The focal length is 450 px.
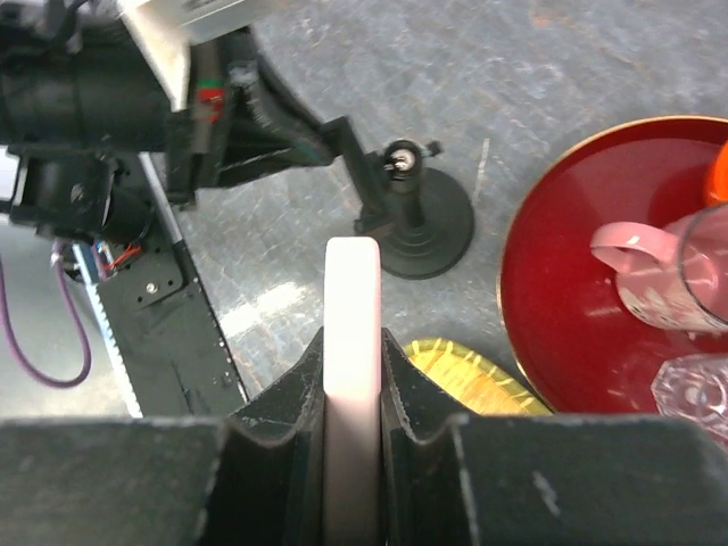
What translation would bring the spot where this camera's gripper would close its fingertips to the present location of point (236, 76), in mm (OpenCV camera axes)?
(-47, -97, 21)

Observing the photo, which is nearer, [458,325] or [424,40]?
[458,325]

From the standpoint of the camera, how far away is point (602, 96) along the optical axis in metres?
0.427

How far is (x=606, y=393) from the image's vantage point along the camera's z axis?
1.290 ft

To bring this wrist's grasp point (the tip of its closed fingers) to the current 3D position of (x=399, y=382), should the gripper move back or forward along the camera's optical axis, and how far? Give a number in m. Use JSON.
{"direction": "back", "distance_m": 0.054}

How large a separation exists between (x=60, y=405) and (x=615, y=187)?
0.624 meters

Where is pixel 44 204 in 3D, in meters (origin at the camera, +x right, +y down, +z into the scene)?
(-0.258, -0.057, 0.358)

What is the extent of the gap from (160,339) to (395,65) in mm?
387

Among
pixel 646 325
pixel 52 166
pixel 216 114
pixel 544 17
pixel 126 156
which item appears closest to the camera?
pixel 216 114

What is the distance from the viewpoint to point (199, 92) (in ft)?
0.545

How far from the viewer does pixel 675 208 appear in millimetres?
400

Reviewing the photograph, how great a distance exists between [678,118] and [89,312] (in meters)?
0.626

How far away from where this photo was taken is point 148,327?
1.586 ft

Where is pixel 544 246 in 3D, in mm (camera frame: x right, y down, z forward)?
(171, -26, 416)

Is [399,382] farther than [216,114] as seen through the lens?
No

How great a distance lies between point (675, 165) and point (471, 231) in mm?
193

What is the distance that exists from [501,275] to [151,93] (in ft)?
1.024

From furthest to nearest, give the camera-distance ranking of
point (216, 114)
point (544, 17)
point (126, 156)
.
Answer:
point (126, 156), point (544, 17), point (216, 114)

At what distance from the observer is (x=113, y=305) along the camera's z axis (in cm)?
49.4

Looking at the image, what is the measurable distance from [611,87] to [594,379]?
28.0cm

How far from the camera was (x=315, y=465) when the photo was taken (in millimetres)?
73

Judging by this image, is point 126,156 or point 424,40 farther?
point 126,156

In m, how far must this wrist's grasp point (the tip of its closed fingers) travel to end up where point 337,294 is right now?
0.057

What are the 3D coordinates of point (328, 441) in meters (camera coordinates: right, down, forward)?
(-0.007, 0.034, 0.091)

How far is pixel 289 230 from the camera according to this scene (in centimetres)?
47.0

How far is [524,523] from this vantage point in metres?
0.029

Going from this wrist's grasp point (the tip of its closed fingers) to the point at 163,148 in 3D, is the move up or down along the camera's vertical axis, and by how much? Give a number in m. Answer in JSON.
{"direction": "up", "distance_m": 0.079}
